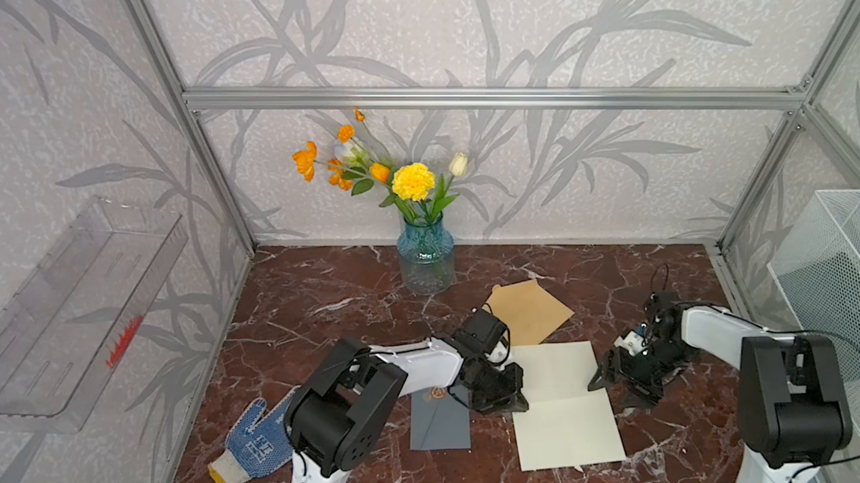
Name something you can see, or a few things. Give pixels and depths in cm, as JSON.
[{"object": "blue glass vase", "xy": [426, 251], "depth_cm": 105.1}, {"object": "yellow orange flower bouquet", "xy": [353, 162], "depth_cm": 103.0}]
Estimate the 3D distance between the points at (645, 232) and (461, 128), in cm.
55.2
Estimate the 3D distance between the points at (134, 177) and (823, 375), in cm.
105.2
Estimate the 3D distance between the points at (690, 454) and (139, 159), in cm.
110.9
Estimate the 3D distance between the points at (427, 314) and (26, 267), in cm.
66.5
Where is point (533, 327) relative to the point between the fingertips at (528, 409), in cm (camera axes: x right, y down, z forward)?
2.6, -14.6, 12.9
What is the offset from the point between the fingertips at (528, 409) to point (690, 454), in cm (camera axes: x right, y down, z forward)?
28.6, 7.0, -4.2
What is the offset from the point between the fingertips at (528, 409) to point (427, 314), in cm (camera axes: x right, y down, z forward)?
-20.3, -17.1, 15.3
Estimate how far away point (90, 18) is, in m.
0.754
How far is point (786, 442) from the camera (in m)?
0.529
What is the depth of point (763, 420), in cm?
53.3
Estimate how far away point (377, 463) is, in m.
0.889
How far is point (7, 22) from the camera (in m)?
0.623
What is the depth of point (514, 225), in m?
1.238
